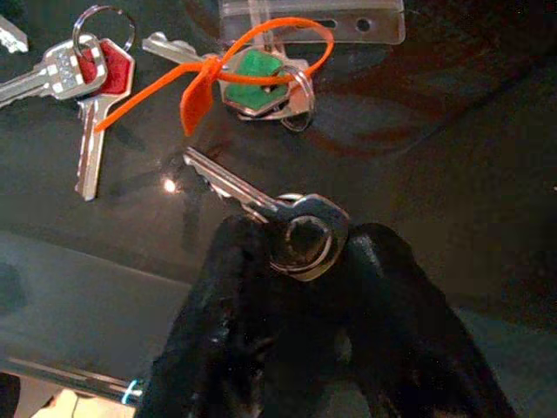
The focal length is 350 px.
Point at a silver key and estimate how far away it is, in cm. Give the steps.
Location: (57, 76)
Edge pixels: (42, 57), (59, 99)
Size in the image = √((59 − 42)² + (99 − 57)²) = 45 px
Physical size ≈ 1.5 cm
Distance = focal length × physical size / size in the image = 350 × 1.5 / 45 = 11.7 cm
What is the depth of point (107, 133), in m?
0.119
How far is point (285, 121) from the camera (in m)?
0.114
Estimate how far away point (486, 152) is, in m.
0.113
